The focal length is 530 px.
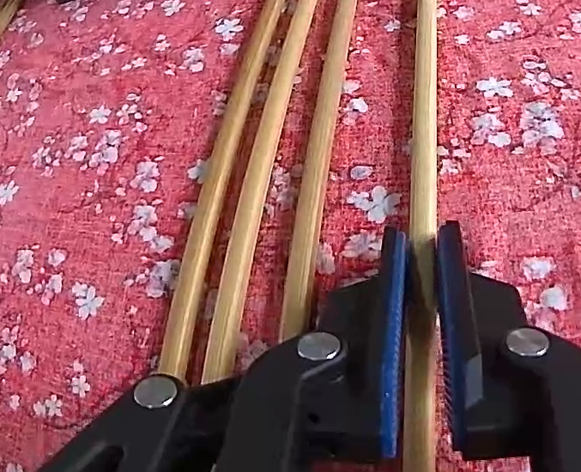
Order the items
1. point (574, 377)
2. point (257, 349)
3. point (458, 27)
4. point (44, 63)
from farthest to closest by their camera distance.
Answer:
point (44, 63) > point (458, 27) > point (257, 349) > point (574, 377)

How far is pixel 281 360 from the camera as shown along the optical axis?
8.3 centimetres

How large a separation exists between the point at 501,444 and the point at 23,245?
0.165m

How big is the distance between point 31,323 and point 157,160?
71 millimetres

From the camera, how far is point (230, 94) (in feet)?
0.585

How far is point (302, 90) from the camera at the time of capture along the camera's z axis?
0.168m

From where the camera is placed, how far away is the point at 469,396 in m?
0.074

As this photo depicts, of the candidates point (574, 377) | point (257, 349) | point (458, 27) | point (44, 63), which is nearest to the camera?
point (574, 377)

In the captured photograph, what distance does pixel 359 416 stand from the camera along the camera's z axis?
0.076 meters

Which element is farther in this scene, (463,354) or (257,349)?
(257,349)

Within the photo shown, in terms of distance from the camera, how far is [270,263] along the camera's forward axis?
143 millimetres

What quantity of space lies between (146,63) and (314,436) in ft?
0.555

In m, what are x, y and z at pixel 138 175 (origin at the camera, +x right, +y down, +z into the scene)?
(-0.051, -0.018, 0.173)

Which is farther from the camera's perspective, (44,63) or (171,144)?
(44,63)

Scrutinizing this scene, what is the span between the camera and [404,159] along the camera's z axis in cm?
14.5

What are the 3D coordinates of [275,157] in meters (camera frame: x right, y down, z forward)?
(-0.004, -0.023, 0.158)

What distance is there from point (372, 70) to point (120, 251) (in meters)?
0.099

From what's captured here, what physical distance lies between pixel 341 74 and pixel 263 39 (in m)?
0.036

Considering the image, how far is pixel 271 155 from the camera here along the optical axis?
0.155 metres

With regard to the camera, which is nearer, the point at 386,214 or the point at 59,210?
the point at 386,214

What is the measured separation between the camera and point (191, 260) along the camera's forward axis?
14.6 cm

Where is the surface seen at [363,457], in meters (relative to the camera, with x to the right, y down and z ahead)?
(0.009, 0.034, 0.076)

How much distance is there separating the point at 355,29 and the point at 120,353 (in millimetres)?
133
